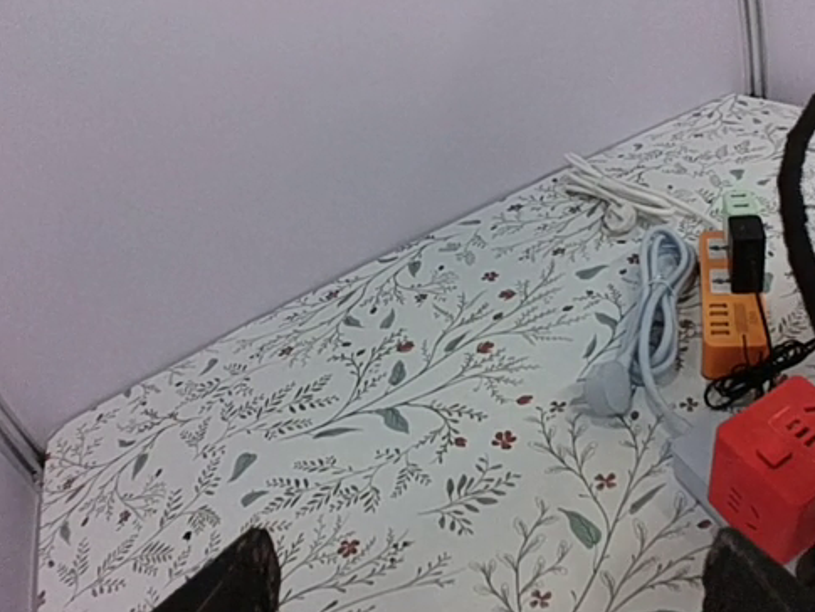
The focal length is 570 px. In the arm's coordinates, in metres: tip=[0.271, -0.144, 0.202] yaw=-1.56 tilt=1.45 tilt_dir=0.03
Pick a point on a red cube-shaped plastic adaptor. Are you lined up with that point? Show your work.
Red cube-shaped plastic adaptor: pixel (790, 459)
Spot straight below the gripper: below the image
Offset right in the image ~ 0.111 m
Offset up in the image ~ 0.091 m
Image right, in the arm's axes = (cos(yaw), sin(yaw)) = (cos(-1.56), sin(-1.56)) = (0.011, -1.000)
Image up, in the arm's axes = (-sin(yaw), cos(yaw)) = (1.000, 0.011)
Move = offset right * image right + offset up * image up = 0.111 * (0.011, -1.000) + 0.091 * (1.000, 0.011) = (0.092, -0.110) m
Goal = tip + move = (0.271, -0.144) + (0.092, -0.110) = (0.363, -0.254) m
Distance to move = sqrt(0.092**2 + (-0.110)**2) = 0.143 m
Lined up (within 0.02 m)? 0.143 >= 0.02, so no
